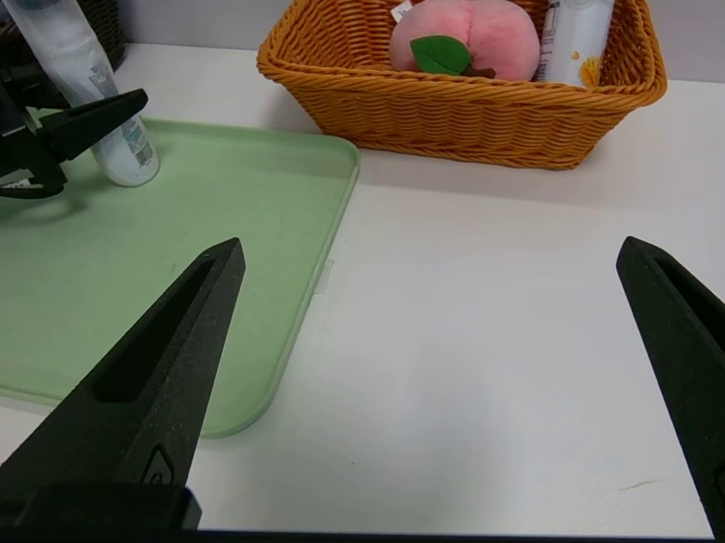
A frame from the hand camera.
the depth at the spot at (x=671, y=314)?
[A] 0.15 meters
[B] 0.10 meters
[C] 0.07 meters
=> B
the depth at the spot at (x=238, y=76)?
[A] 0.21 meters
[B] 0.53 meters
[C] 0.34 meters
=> B
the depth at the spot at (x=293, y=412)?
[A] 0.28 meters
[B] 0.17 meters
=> A
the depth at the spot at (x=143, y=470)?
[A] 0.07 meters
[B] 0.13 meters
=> A
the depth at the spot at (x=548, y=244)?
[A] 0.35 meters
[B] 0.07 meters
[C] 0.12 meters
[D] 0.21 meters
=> A
